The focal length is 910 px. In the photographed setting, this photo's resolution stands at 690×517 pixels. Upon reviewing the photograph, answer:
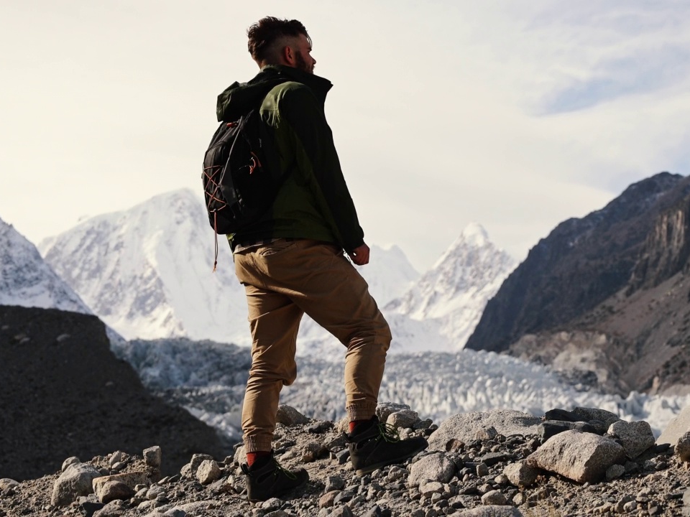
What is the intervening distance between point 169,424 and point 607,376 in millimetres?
62938

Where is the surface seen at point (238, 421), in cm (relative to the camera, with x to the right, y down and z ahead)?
(-290, 442, 2470)

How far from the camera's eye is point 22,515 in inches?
234

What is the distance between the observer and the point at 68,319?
26.7 meters

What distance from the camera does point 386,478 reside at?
14.9 feet

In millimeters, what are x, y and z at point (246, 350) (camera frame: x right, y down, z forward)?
(-4293, 3978, 39543)

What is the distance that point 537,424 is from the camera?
550cm

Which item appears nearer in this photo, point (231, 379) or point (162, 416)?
point (162, 416)

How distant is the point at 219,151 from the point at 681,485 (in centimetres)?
248

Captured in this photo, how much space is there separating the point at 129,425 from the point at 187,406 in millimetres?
6604

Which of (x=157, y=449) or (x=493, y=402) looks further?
(x=493, y=402)

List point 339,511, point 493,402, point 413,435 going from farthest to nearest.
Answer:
1. point 493,402
2. point 413,435
3. point 339,511

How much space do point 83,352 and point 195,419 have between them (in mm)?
4442

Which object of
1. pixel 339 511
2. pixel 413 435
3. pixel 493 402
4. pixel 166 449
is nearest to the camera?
pixel 339 511

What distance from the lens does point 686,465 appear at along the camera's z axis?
401cm

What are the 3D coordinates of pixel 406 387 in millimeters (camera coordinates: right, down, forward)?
(2228, 4687, 33272)

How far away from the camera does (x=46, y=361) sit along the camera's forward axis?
901 inches

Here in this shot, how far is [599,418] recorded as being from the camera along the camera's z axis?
581 cm

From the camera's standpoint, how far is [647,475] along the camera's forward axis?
3.99 m

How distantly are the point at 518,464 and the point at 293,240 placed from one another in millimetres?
1471

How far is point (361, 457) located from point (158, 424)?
16.8 m

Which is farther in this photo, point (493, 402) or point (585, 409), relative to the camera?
point (493, 402)

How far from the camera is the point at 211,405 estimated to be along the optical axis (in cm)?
2781
